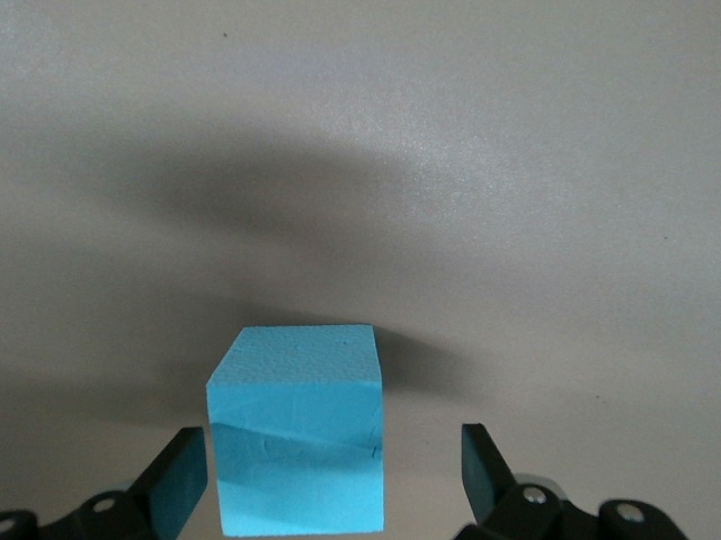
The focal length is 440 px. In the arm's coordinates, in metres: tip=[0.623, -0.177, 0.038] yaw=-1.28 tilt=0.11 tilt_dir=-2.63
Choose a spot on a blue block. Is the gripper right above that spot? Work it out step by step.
Blue block: pixel (296, 404)
Going straight down, the gripper lands at: (334, 430)
Offset right in the image ≈ -0.012 m
Offset up in the image ≈ 0.020 m
Image right, in the arm's axes = (cos(yaw), sin(yaw)) = (cos(-1.28), sin(-1.28)) = (0.287, -0.958)
Image up, in the arm's axes = (-sin(yaw), cos(yaw)) = (0.958, 0.287)
Move = offset right × image right + offset up × image up = -0.012 × (0.287, -0.958) + 0.020 × (0.958, 0.287) = (0.016, 0.017) m
New position = tip + move = (0.623, -0.177) + (0.016, 0.017) = (0.639, -0.160) m
Length of the move = √(0.016² + 0.017²) = 0.023 m
Lined up (within 0.02 m)? 0.023 ≥ 0.02, so no
